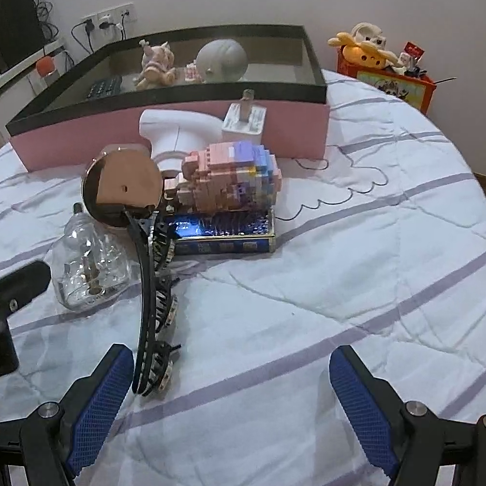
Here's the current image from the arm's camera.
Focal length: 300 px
the pink-and-lilac brick model range from camera (millimetres) = 143
length of the pink-and-lilac brick model (millimetres) = 63
